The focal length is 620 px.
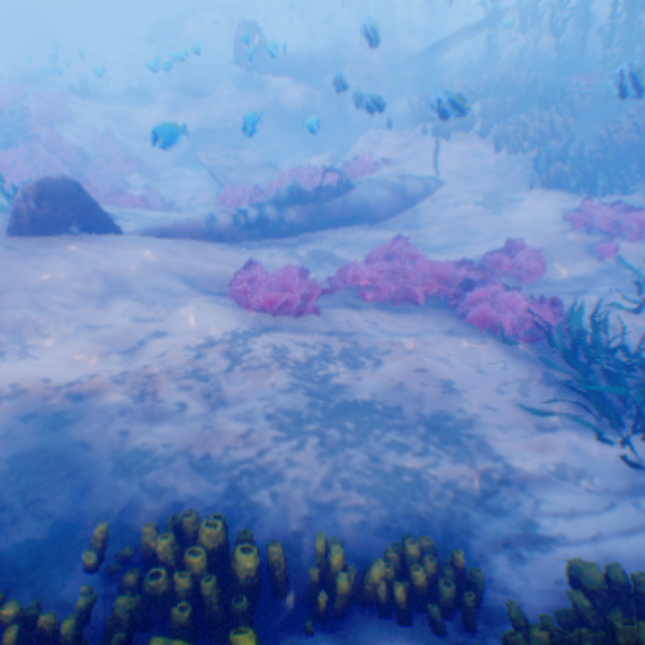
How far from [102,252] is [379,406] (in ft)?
17.0

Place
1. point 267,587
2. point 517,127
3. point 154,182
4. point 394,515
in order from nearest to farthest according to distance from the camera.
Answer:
point 267,587 < point 394,515 < point 517,127 < point 154,182

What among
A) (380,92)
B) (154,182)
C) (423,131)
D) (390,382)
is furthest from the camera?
(380,92)

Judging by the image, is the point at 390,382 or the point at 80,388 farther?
the point at 390,382

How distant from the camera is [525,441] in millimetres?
7428

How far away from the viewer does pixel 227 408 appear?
23.8 feet

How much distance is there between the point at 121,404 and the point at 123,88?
34.1 meters

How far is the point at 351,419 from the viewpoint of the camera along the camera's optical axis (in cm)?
747

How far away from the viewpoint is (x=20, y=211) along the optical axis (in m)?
9.63

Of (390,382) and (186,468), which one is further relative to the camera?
(390,382)

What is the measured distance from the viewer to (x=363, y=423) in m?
7.44

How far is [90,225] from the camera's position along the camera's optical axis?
10524mm

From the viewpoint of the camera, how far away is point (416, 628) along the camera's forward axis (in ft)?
15.9

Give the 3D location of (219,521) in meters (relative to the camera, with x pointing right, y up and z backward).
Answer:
(-0.86, -1.62, -4.91)

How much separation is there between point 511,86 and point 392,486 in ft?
56.3

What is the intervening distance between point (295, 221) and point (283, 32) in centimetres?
4549

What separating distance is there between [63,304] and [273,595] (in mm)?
5451

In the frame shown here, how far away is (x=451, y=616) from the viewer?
499cm

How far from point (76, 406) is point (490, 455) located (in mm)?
4803

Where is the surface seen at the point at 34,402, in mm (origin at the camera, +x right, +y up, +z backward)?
(-3481, -969, -7120)

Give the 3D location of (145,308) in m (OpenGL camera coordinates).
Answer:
(-2.59, 0.18, -8.80)

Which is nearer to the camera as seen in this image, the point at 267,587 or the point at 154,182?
the point at 267,587

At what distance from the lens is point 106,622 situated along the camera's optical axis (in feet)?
14.7
